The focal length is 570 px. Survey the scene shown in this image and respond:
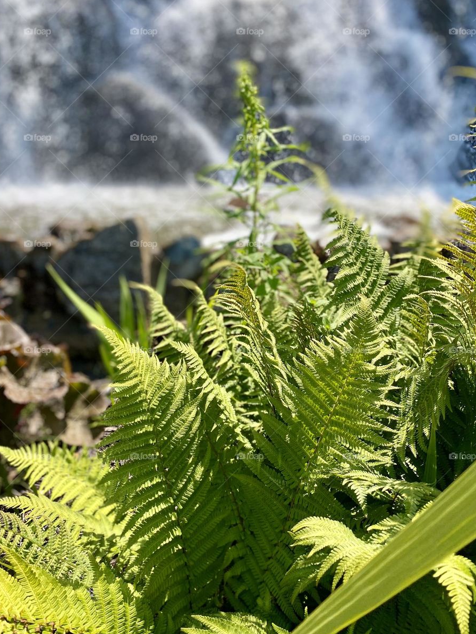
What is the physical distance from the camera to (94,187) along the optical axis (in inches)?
284

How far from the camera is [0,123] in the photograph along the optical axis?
290 inches

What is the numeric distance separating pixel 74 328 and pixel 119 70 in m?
4.43

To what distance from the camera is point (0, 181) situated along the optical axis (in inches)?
281

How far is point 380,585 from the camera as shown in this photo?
59 cm

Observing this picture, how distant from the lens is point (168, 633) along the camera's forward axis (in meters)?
0.94

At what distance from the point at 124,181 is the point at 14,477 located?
5.44 meters

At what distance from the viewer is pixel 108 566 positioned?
1059 mm

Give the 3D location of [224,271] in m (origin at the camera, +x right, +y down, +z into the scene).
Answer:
(-0.04, -0.15, 1.87)

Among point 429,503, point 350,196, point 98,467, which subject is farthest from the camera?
point 350,196

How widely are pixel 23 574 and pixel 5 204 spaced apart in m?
6.45

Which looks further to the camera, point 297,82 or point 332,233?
point 297,82

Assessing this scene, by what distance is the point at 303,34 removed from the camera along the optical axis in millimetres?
8075

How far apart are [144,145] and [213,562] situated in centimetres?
697

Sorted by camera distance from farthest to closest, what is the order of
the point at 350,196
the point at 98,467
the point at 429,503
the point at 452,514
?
the point at 350,196
the point at 98,467
the point at 429,503
the point at 452,514

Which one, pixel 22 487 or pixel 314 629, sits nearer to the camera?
pixel 314 629

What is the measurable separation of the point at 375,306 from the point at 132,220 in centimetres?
391

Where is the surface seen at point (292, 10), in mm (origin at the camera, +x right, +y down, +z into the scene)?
(767, -4322, 8100)

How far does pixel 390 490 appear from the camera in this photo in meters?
0.96

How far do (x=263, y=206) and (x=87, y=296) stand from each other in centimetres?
303

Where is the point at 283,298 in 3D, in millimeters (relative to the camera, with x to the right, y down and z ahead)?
(140, -58, 1768)

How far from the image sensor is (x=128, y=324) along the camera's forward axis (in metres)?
3.09

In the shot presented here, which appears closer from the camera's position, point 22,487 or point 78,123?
point 22,487
